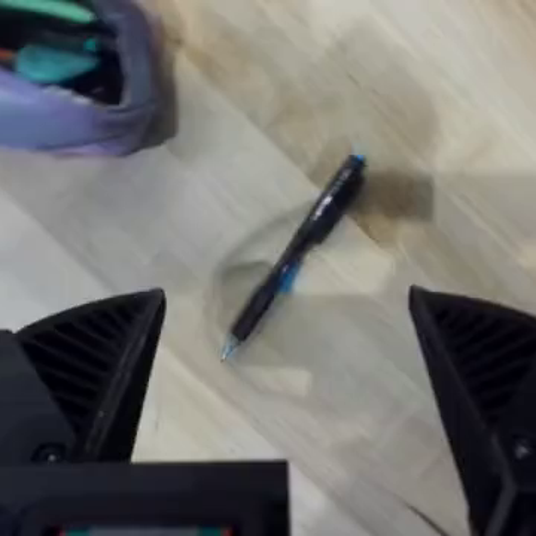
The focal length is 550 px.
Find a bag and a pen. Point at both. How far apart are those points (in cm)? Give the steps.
Bag: pixel (21, 67), depth: about 27.7 cm
Pen: pixel (297, 261), depth: about 31.9 cm
Difference across the image: about 17.2 cm
Depth difference = 31.9 - 27.7 = 4.2 cm
Total distance = sqrt(difference across the image^2 + depth difference^2) = sqrt(17.2^2 + 4.2^2) = 17.7 cm
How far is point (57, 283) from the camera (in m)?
0.345
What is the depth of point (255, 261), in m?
0.327
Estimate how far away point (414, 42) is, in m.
0.299
